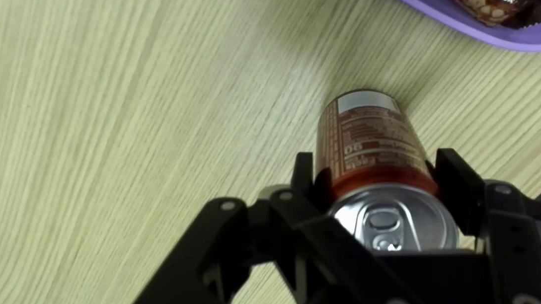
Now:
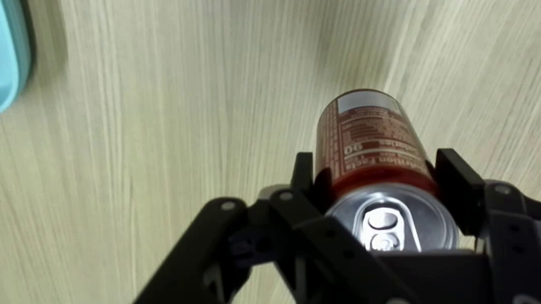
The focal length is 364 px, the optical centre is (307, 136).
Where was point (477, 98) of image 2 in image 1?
[250, 61]
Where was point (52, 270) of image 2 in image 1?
out of view
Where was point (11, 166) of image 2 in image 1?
out of view
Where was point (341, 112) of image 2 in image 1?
moved
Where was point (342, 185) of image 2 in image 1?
moved
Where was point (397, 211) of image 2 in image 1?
moved
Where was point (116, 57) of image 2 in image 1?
out of view
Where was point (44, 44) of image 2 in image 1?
out of view
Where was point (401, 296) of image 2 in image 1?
on the gripper
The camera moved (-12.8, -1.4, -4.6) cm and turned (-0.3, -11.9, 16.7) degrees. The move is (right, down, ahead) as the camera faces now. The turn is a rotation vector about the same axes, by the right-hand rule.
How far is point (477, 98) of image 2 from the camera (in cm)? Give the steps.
Match in image 1: (250, 61)
Lens distortion: small
Corrected for the turn = (250, 61) rotated by (0.3, 11.9, -16.7) degrees = (306, 69)
Disparity in x = 306 − 477 = -171 px
Pixels from centre = 306 − 307 = -1 px
Depth = (focal length × move right − pixels from centre × move ahead) / disparity = (364 × (-12.8) − (-1) × (-4.6)) / (-171) = (-4659.2 − 4.6) / (-171) = -4663.8 / (-171) = 27.3 cm
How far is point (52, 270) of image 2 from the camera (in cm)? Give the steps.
Match in image 1: out of view, so can't triangulate
Depth by eye ≈ 43.2 cm
